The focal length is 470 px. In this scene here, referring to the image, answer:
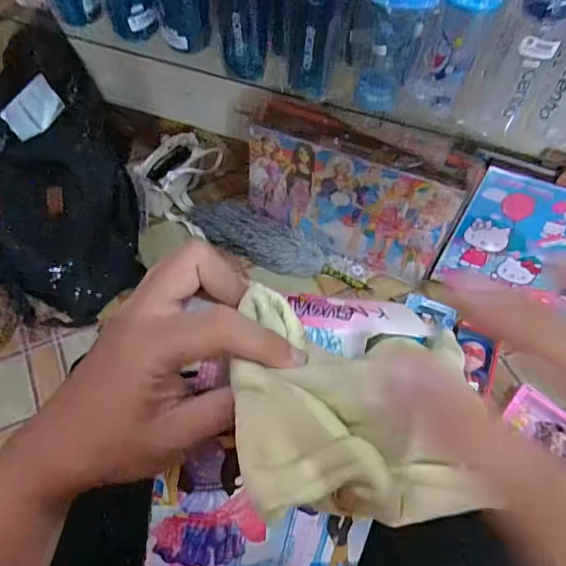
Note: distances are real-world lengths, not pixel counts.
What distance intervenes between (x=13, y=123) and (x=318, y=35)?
2.646 ft

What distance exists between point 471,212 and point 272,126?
48.4cm

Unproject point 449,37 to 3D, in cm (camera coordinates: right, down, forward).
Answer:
(21.5, -31.8, 60.4)

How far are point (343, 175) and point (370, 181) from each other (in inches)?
2.36

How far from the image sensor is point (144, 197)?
3.798 feet

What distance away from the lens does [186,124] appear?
4.074 feet

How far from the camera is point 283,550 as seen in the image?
0.291 meters

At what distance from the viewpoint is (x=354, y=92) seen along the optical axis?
71.1cm

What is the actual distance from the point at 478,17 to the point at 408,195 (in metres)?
0.459

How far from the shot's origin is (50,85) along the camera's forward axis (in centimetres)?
112.7

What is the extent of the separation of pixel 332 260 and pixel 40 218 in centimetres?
76.4

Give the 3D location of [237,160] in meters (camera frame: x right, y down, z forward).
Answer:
(-0.125, -0.342, 1.303)

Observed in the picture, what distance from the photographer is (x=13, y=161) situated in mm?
1115

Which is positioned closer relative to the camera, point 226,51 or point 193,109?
point 226,51

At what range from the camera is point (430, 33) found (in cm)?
59.8

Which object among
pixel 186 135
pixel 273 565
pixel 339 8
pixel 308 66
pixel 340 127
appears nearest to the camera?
pixel 273 565

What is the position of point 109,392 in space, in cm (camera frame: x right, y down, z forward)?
(-7.7, 4.8, 20.7)

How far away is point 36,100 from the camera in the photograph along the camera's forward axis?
43.89 inches

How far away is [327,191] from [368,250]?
0.187m

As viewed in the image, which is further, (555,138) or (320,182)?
(320,182)

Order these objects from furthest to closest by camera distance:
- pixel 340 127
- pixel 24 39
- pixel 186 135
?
pixel 186 135, pixel 24 39, pixel 340 127

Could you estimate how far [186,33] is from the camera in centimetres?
74.0

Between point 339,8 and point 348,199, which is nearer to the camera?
point 339,8
